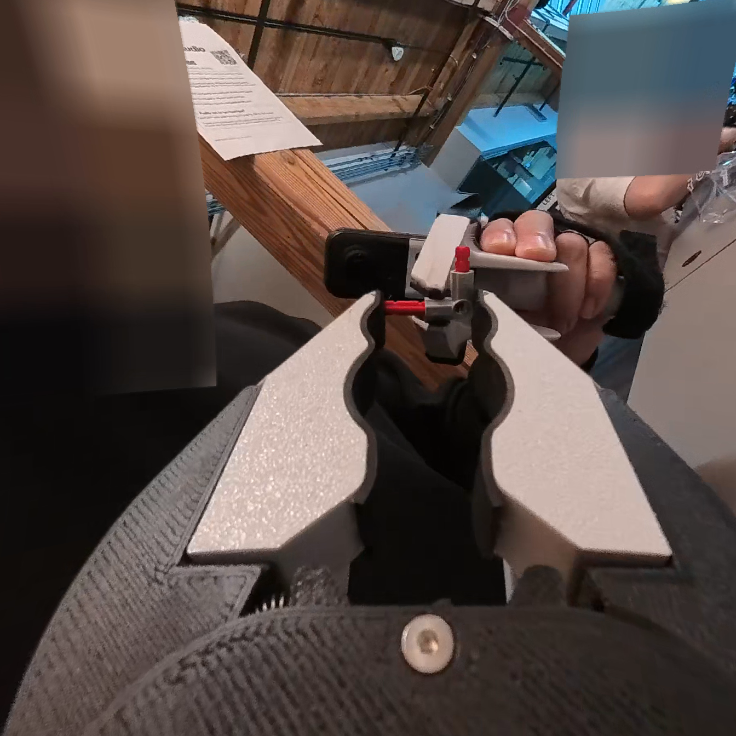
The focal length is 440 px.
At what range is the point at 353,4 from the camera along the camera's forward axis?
3.404m

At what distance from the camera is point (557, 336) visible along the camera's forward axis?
0.639 feet

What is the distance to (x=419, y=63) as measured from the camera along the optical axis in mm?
4584

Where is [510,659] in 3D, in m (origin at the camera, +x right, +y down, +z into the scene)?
(0.016, 0.032, 0.049)

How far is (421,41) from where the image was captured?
4286 mm

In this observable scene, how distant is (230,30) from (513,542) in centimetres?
372.6

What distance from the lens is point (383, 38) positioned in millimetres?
3859

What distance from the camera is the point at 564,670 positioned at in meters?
0.048

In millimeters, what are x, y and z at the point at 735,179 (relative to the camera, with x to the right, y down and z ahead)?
(635, -325, 655)

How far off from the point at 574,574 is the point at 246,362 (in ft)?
0.961

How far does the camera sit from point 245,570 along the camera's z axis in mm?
66

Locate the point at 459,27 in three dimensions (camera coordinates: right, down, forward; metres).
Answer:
(1.023, -3.722, 4.439)

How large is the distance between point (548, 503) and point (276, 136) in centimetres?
110.4

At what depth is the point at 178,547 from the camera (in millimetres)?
70

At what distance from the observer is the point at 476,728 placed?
0.045 meters

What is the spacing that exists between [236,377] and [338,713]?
0.921 ft
